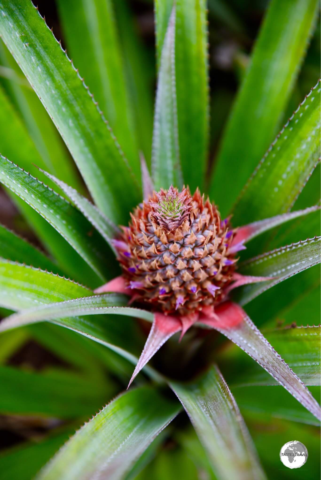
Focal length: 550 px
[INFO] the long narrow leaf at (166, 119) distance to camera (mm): 365
